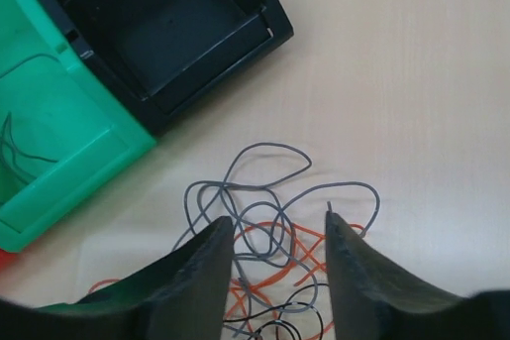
Which horizontal direction does the black bin at pixel (165, 12) take toward the green bin at pixel (53, 135) in this image, right or left?
left
What vertical direction in the picture is the green bin at pixel (53, 135) from the black bin at pixel (165, 12), up or down?
down
